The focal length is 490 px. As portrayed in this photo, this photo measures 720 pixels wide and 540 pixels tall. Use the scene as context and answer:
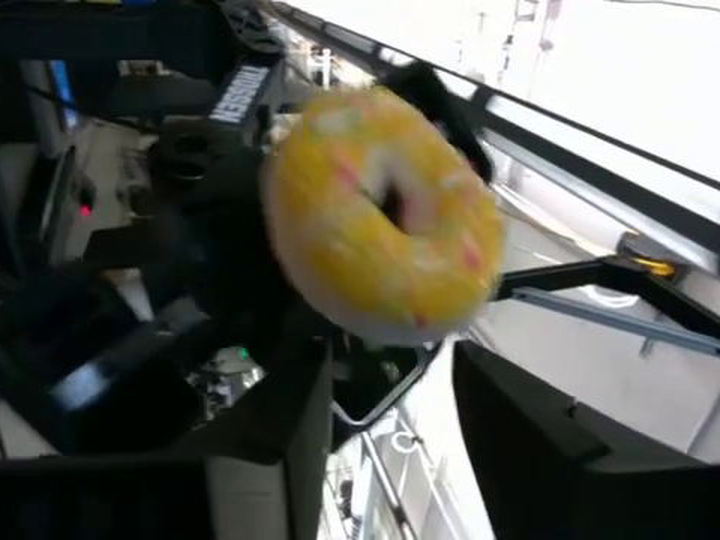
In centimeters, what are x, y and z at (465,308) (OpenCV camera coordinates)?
(1.9, 0.7, 8.9)

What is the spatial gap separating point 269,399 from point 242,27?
428 millimetres

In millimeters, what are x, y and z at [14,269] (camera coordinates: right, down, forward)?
(-701, -1, 969)

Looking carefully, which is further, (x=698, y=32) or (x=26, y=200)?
(x=698, y=32)

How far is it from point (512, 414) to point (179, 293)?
108 mm

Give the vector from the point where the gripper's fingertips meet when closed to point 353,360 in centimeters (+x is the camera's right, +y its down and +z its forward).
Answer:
(-1.2, 1.7, 8.7)

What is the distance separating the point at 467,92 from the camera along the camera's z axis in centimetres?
193.1

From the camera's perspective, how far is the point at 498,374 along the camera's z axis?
0.088m

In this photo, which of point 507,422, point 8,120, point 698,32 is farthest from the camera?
point 698,32

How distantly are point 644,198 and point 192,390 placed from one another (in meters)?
1.373

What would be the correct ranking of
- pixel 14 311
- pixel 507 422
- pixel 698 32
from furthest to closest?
1. pixel 698 32
2. pixel 14 311
3. pixel 507 422

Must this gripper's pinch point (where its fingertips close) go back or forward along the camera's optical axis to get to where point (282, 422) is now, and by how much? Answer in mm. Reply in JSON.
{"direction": "back", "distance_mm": 43}

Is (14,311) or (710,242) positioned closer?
(14,311)

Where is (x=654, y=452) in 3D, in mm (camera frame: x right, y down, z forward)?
(38, 24, 62)

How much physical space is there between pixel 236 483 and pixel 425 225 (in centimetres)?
6.4

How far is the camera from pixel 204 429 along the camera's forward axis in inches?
2.56

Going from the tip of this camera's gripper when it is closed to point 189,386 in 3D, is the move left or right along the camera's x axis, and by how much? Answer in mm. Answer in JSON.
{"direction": "left", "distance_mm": 64}

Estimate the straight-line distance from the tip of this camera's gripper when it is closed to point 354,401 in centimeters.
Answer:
9.2

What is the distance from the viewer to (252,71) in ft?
1.297

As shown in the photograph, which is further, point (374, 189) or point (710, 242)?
point (710, 242)

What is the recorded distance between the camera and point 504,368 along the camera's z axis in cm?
9.0

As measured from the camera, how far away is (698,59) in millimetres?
1828

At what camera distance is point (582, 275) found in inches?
29.81

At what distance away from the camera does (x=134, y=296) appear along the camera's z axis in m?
0.156

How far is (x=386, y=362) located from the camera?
0.645 ft

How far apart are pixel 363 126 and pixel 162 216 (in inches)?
3.04

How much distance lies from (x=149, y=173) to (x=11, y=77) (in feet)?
2.636
